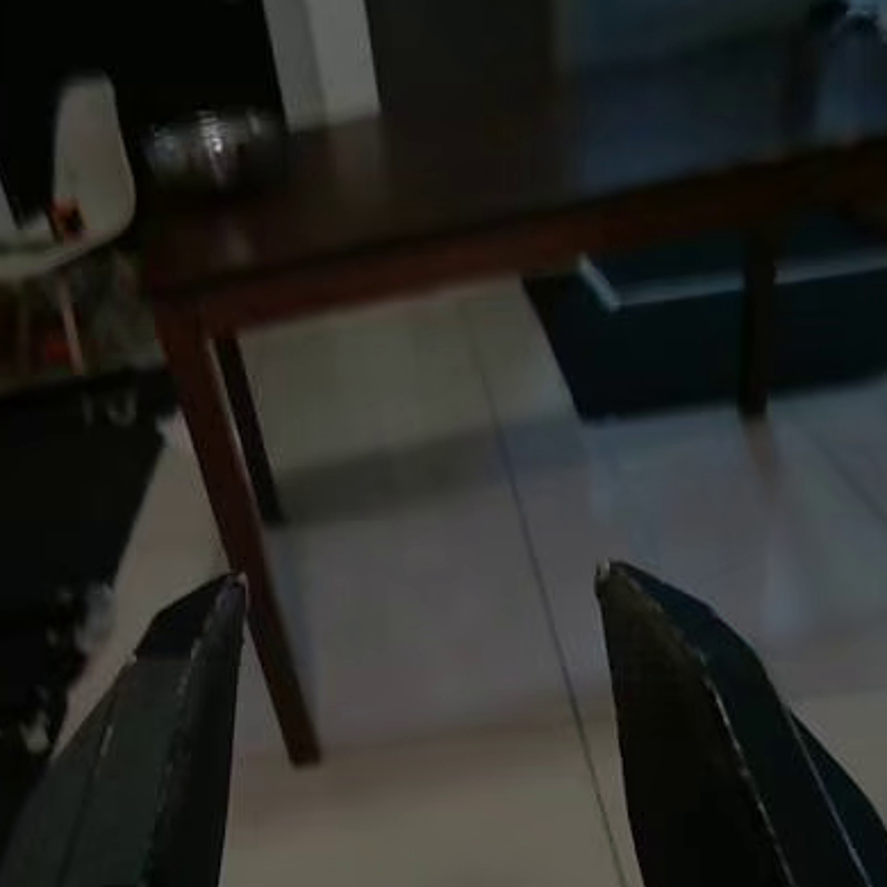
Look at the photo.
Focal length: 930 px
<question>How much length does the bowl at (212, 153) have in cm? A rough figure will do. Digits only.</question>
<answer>15</answer>
